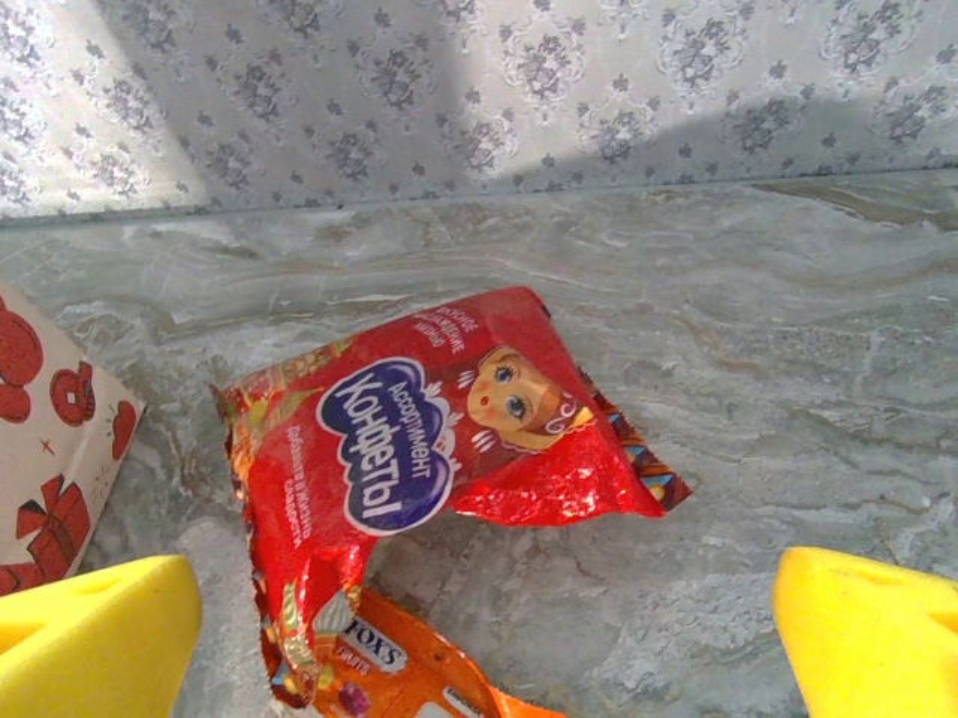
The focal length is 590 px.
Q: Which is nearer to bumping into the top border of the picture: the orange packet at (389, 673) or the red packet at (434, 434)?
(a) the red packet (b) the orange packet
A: (a) the red packet
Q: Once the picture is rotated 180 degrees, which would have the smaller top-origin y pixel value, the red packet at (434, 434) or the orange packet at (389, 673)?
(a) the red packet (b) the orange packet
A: (b) the orange packet
